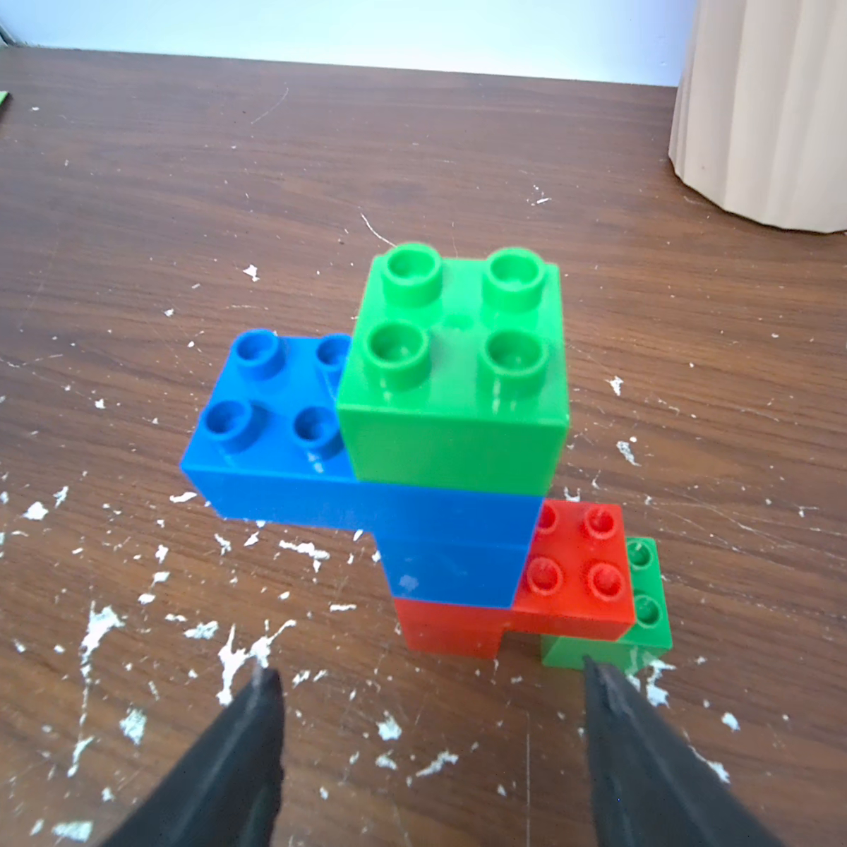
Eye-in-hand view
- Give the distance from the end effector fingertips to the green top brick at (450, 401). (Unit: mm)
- 60 mm
